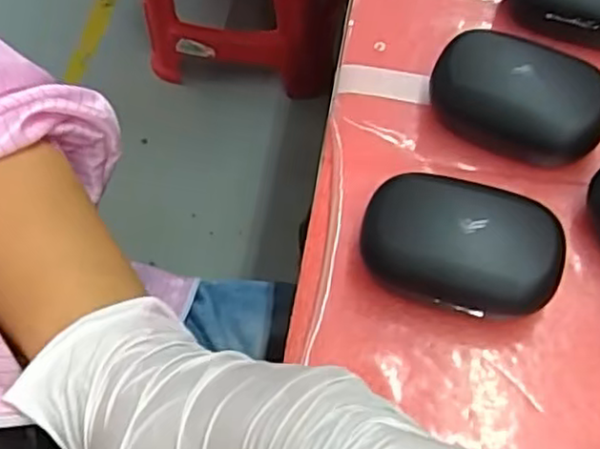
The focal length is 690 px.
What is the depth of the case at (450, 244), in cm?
30.3
